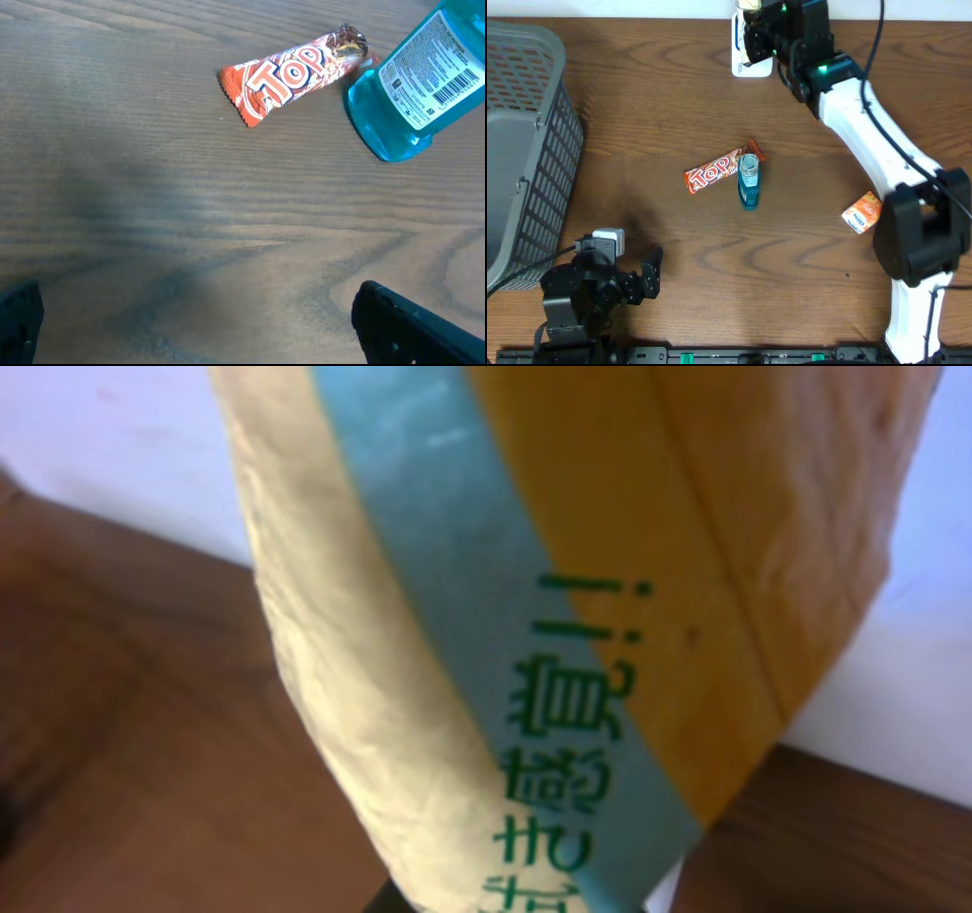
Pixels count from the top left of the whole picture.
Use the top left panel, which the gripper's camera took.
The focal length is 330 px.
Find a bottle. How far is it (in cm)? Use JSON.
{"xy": [425, 81], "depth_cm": 22.2}
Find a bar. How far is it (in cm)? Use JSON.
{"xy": [294, 79], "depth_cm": 26.1}
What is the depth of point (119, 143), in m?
0.215
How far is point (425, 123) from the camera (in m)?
0.233
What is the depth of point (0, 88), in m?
0.210
